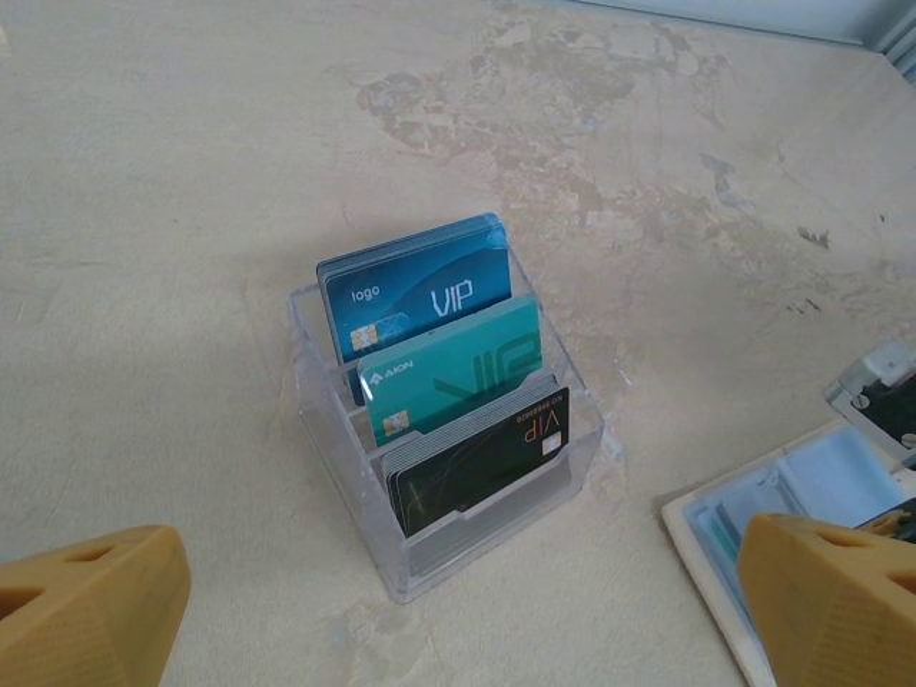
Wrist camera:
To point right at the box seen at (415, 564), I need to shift 1.6 centimetres left and 10.2 centimetres down.
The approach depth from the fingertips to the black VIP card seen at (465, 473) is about 10.2 centimetres.
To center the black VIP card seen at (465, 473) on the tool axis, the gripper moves 0.4 centimetres right and 6.9 centimetres down.
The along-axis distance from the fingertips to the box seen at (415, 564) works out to 8.7 centimetres.
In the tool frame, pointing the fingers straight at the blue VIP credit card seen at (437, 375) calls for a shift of 0.8 centimetres left and 4.0 centimetres down.
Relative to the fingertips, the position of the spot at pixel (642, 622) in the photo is lower.
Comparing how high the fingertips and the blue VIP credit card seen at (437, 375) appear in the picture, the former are lower.
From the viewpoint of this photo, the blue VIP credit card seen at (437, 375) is 22.5 centimetres away.
